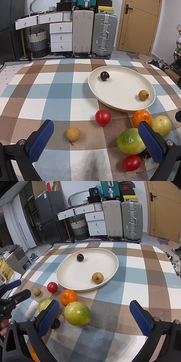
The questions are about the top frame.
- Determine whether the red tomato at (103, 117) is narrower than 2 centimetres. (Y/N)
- N.
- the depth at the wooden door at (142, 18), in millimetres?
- The depth is 1528 millimetres.
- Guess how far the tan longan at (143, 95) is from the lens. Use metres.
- Close to 0.245 metres.
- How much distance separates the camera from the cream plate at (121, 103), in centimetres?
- That's 24.5 centimetres.
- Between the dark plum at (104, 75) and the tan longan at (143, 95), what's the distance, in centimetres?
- Straight line: 12.8 centimetres.
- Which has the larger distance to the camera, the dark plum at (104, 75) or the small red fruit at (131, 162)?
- The dark plum, by depth.
